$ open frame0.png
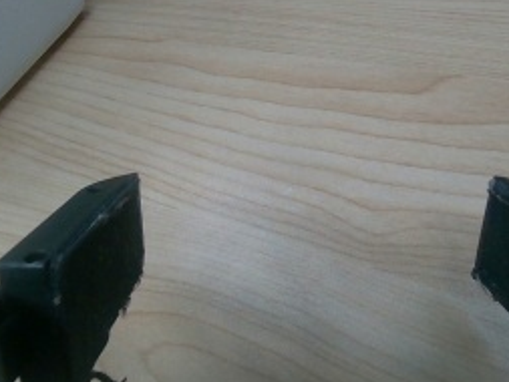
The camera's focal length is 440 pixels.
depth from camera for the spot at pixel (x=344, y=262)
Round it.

13 centimetres

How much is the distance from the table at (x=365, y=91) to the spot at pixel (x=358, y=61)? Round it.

2 centimetres

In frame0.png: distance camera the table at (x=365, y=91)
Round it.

17 centimetres

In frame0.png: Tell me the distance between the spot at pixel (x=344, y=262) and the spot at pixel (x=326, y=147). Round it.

4 centimetres

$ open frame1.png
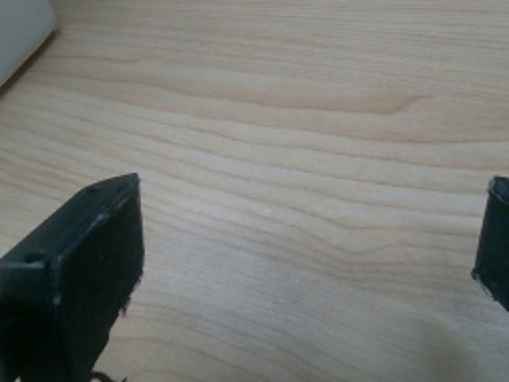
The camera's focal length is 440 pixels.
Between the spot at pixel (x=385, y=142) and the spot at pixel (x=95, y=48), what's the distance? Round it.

16 centimetres

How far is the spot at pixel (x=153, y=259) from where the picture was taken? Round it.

14 centimetres

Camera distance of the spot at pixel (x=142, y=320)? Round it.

13 centimetres

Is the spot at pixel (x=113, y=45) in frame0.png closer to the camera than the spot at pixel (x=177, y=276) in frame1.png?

No

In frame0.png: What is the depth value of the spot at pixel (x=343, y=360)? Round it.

11 centimetres

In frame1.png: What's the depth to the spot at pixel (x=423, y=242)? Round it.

13 centimetres

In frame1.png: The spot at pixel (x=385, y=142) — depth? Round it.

16 centimetres

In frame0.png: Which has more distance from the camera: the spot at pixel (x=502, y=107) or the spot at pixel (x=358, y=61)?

The spot at pixel (x=358, y=61)

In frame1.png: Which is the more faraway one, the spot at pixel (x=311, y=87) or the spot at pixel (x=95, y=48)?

The spot at pixel (x=95, y=48)

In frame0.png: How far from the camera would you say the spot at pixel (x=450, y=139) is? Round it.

14 centimetres

